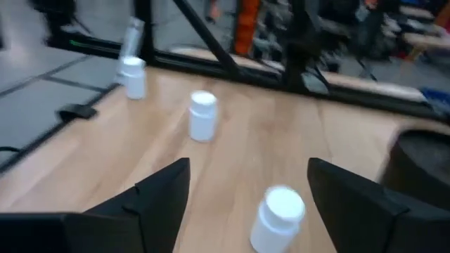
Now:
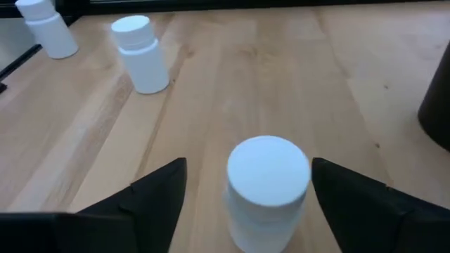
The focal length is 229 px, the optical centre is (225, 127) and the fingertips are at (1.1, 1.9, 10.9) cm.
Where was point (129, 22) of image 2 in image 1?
[203, 97]
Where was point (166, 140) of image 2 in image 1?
[211, 176]
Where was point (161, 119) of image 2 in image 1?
[207, 161]
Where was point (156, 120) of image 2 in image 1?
[204, 161]
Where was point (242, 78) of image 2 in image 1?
[263, 144]
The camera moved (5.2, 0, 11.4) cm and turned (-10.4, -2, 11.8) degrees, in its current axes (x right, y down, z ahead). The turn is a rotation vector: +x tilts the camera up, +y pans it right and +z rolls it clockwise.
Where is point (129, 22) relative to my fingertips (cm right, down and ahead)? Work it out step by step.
Match in image 1: (203, 97)
Lens distortion: small
Without the rotation = (203, 97) rotated by (10.4, 2, -11.8) degrees = (200, 58)
Disparity in x = 200 - 129 = 71 px
Pixels from centre = 200 - 225 = -25 px
Depth = (focal length * move right - pixels from centre * move ahead) / disparity = (229 * 5.2 - (-25) * 11.4) / 71 = (1190.8 - (-285)) / 71 = 1475.8 / 71 = 20.8 cm
Right of the camera: about -8.8 cm
Down from the camera: about -9.7 cm
From the fingertips = (right, down, depth) - fingertips = (-8.8, -9.7, 20.8) - (1.1, 1.9, 10.9) = (-9.9, -11.6, 9.9) cm
Would closing now pinch that exact spot? no
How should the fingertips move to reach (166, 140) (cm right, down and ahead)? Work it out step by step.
Match in image 1: (211, 176)
Lens distortion: small
Without the rotation = (211, 176) rotated by (10.4, 2, -11.8) degrees = (225, 135)
Disparity in x = 225 - 166 = 59 px
Pixels from centre = 225 - 225 = 0 px
Depth = (focal length * move right - pixels from centre * move ahead) / disparity = (229 * 5.2 - 0 * 11.4) / 59 = (1190.8 - 0) / 59 = 1190.8 / 59 = 20.2 cm
Right of the camera = (x - centre x) * depth / focal length = (166 - 225) * 20.2 / 229 = -5.2 cm
Down from the camera = (y - centre y) * depth / focal length = (140 - 127) * 20.2 / 229 = 1.1 cm
From the fingertips = (right, down, depth) - fingertips = (-5.2, 1.1, 20.2) - (1.1, 1.9, 10.9) = (-6.3, -0.8, 9.3) cm
Would closing now pinch that exact spot? no
